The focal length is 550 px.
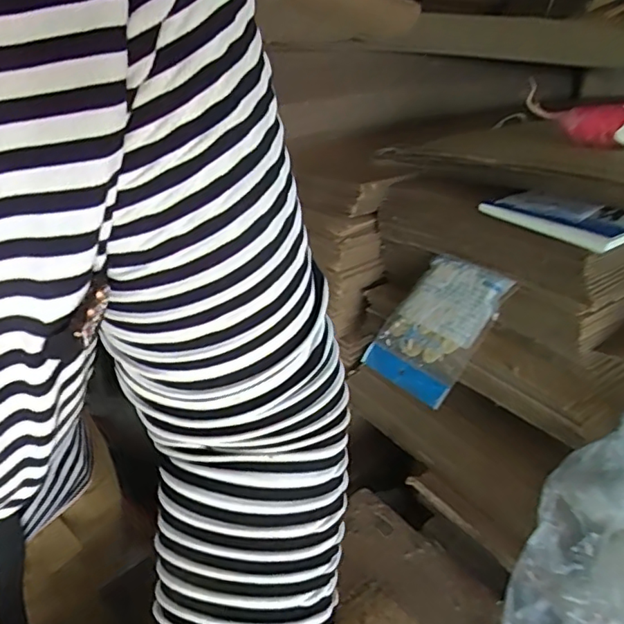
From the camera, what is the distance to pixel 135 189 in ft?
0.664

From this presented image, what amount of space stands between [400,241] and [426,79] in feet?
1.643

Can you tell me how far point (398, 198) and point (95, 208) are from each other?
0.712m

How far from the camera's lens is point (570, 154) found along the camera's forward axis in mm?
814

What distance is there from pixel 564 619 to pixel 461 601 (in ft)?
0.343

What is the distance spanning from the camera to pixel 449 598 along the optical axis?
0.560 meters

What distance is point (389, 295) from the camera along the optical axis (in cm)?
82.7

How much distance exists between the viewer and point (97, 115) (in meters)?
0.180

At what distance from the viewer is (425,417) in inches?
27.90

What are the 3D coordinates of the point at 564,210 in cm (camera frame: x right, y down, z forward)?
(30.4, -12.2, 66.5)

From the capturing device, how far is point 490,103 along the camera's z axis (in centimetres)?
118.0

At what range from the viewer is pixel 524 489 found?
595mm

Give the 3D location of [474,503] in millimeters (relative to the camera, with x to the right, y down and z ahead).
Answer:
(178, 211, 608)

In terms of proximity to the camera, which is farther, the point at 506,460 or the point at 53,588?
the point at 506,460

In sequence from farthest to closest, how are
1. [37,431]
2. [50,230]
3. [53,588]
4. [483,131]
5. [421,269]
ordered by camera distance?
[483,131] → [421,269] → [53,588] → [37,431] → [50,230]

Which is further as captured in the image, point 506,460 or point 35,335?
point 506,460

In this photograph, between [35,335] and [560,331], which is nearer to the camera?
[35,335]

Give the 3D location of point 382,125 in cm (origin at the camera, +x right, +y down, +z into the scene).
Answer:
(14.9, -39.2, 116.3)

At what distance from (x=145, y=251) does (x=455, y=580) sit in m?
0.517

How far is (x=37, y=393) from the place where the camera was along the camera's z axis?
0.215 meters

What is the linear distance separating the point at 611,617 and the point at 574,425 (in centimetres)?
17.8

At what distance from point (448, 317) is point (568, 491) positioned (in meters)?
0.245

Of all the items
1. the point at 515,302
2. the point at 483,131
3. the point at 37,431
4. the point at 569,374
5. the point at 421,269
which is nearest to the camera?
the point at 37,431
